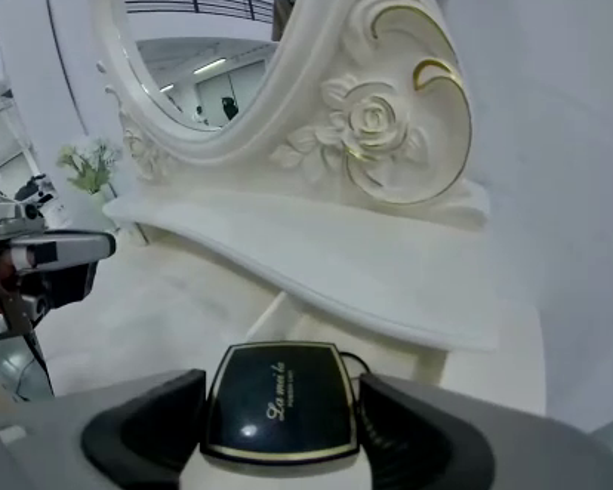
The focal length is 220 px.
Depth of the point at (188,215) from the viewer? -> 30.5cm
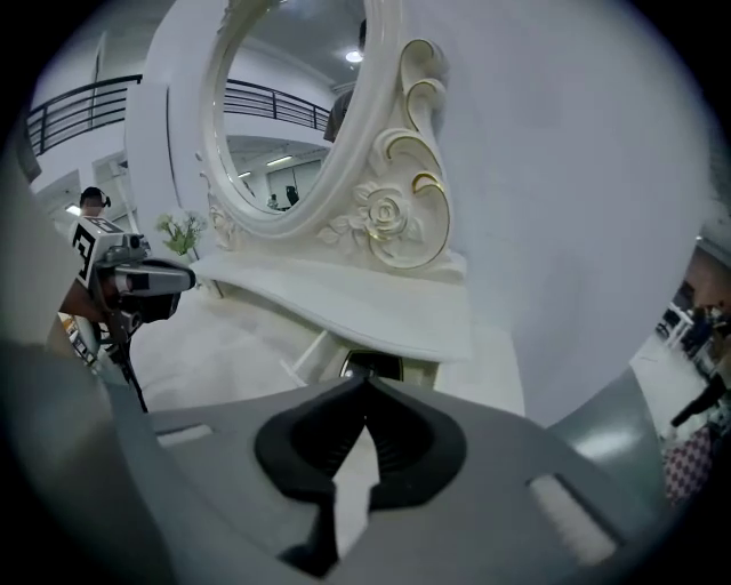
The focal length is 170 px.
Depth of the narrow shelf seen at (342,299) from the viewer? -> 23.1cm
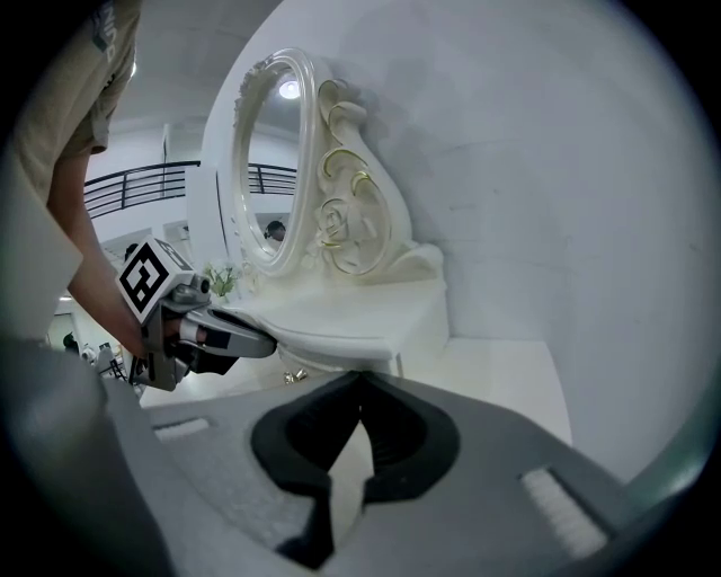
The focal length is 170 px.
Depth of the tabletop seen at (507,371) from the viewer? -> 12.8cm
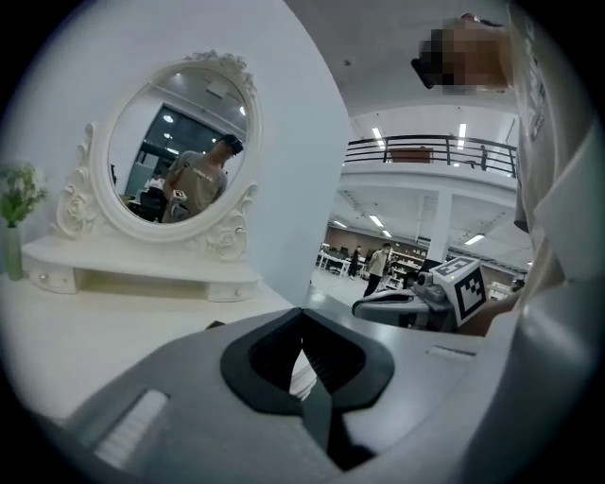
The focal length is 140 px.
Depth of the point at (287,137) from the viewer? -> 59.1cm
